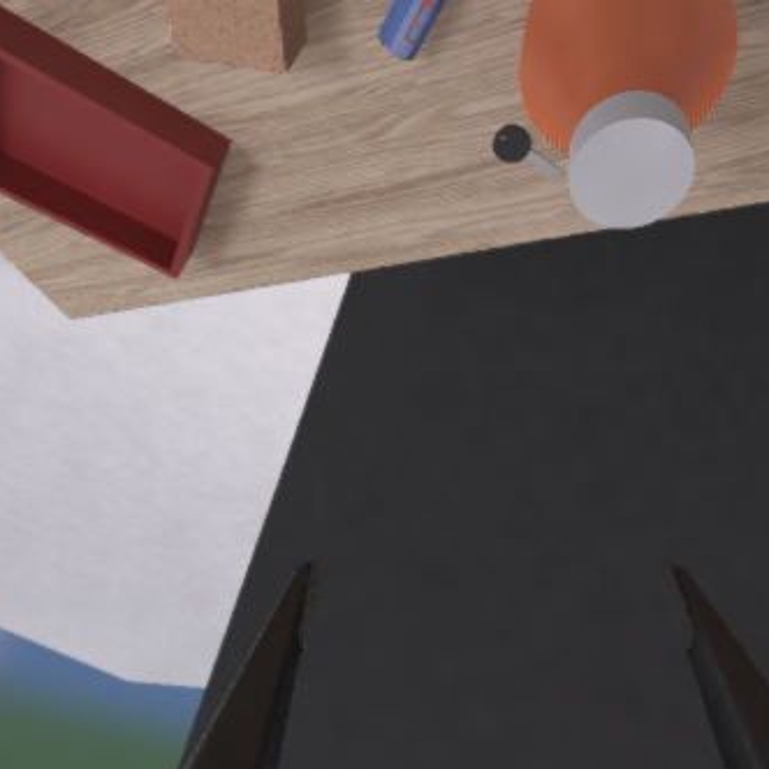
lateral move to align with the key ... Right by 0.03 meters
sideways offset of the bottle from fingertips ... Right by 0.04 meters
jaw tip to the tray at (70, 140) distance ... 0.41 meters
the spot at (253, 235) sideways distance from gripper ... Left by 0.14 meters
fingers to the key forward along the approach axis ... 0.29 meters
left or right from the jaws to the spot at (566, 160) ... Right
